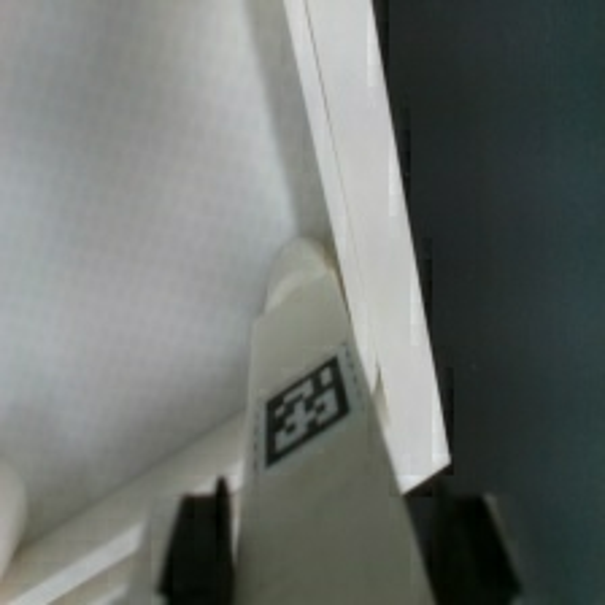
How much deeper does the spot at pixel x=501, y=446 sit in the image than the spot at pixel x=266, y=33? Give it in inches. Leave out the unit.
1.6

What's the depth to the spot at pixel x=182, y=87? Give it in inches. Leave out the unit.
6.9

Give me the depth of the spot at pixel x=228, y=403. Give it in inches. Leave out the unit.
8.1

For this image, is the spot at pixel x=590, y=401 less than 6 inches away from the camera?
No.

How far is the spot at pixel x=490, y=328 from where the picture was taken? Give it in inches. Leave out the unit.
7.8

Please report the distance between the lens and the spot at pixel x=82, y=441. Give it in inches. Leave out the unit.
8.2

